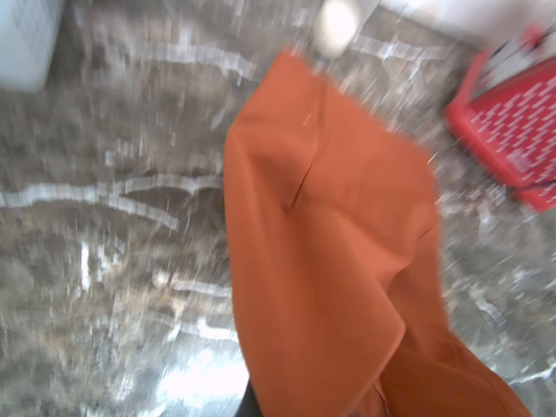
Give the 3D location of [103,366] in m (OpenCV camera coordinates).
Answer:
(-0.171, 0.144, 0.229)

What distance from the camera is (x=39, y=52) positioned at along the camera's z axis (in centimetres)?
22.3

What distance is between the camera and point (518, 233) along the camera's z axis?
439mm

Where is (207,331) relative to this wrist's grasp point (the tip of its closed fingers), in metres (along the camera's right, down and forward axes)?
(-0.078, 0.078, 0.165)

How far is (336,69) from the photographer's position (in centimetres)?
37.0

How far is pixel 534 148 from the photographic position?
0.37 m

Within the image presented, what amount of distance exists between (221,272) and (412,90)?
428 mm

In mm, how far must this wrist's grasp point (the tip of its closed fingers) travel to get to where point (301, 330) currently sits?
22

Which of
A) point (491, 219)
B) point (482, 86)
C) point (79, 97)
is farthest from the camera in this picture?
point (491, 219)

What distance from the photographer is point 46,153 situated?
240 mm

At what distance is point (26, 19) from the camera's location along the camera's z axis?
0.621ft

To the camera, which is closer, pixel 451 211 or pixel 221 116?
pixel 221 116

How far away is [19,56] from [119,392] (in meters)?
0.30

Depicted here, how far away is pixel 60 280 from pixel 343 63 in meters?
0.45

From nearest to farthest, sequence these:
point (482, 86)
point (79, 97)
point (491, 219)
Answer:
point (79, 97) → point (482, 86) → point (491, 219)

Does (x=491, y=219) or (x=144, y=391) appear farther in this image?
(x=491, y=219)

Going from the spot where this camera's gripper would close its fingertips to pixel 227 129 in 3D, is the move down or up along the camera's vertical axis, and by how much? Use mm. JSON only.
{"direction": "up", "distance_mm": 146}

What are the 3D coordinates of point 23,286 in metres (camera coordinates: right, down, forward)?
(-0.240, 0.068, 0.220)

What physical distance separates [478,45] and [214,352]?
2.394ft

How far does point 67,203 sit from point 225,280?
18.0 centimetres

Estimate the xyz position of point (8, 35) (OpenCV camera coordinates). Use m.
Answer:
(-0.204, -0.123, 0.176)

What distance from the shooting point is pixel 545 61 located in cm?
30.8

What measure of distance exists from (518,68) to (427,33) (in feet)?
0.58

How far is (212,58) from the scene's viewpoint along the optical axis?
31.1cm

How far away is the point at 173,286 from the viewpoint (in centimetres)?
25.7

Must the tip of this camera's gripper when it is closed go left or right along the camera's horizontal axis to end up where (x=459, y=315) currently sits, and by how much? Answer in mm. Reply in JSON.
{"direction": "right", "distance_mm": 285}

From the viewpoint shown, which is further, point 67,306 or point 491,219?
point 491,219
